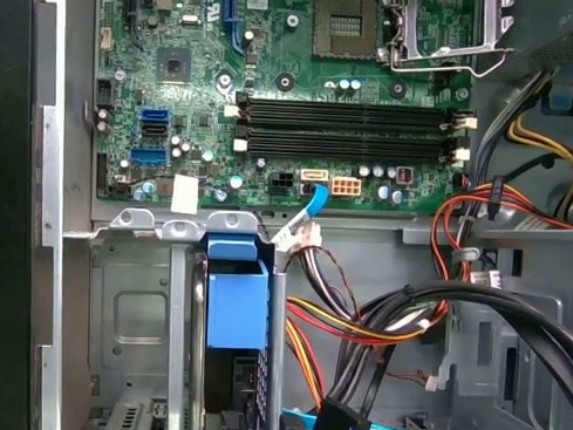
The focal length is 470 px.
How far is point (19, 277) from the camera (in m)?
0.145
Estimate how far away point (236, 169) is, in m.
0.305
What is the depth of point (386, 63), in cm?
30.7
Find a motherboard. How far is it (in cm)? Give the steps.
Location: (247, 81)
Edge pixels: (96, 82), (470, 91)
Apparent size = sqrt((470 - 96)^2 + (91 - 82)^2) = 374 px
Physical size ≈ 24.7 cm
Distance from the camera = focal length * physical size / apparent size = 470 * 24.7 / 374 = 31.0 cm
